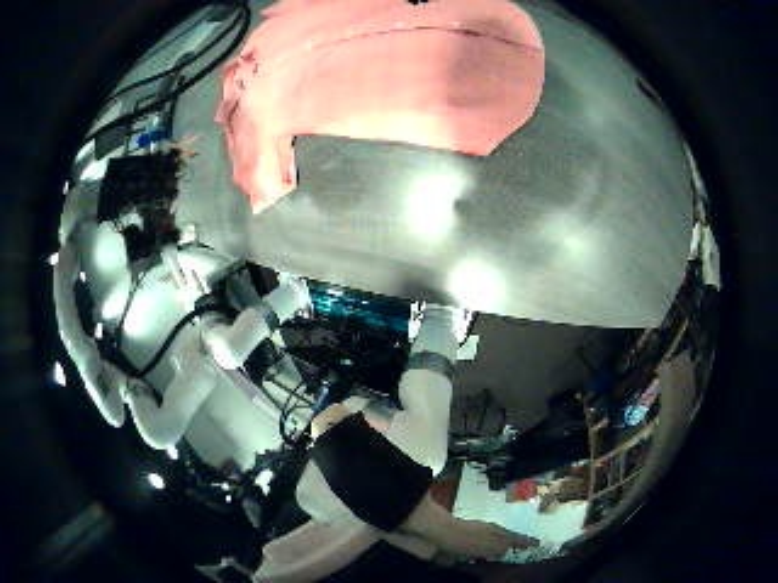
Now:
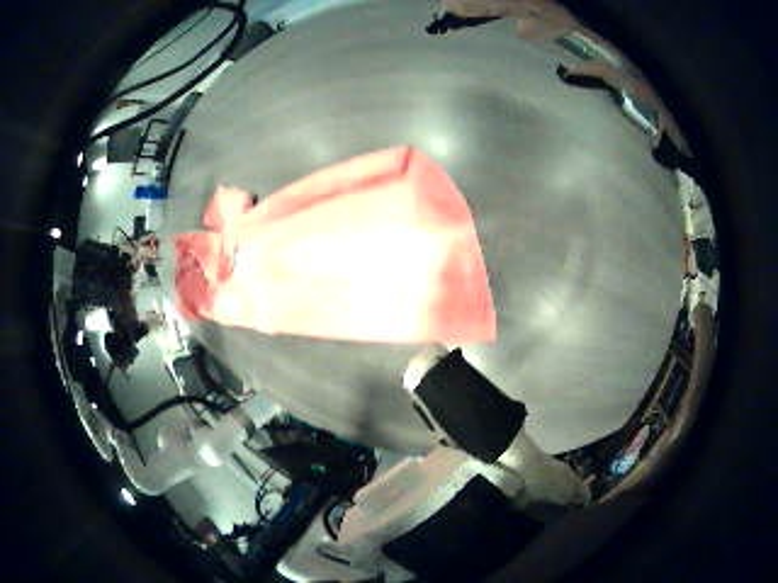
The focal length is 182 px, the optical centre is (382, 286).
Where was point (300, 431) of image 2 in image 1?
[325, 329]
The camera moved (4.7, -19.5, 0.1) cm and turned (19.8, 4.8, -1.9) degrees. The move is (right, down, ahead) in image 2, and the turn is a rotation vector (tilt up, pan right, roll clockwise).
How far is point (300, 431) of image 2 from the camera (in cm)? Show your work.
Match in image 1: (325, 329)
Lens distortion: too large to triangulate
Estimated depth ~ 50.9 cm
